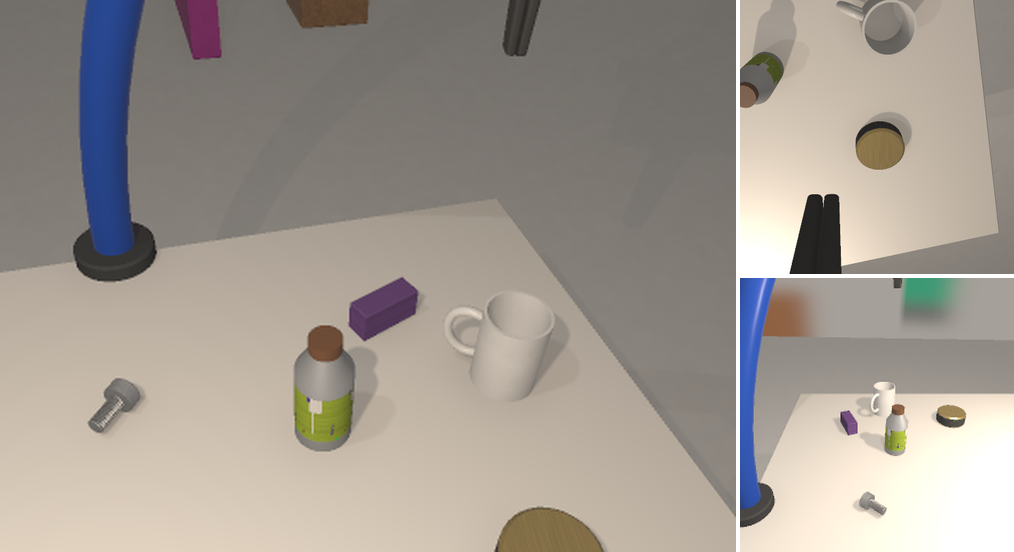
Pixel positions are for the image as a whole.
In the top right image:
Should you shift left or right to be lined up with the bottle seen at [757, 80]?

Left.

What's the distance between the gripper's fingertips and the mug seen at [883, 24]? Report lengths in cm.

36.4 centimeters.

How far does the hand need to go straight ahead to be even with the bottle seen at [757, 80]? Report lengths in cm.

26.3 centimeters.

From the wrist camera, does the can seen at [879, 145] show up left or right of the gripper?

Right.

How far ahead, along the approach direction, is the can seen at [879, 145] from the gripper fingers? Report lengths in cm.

32.9 centimeters.

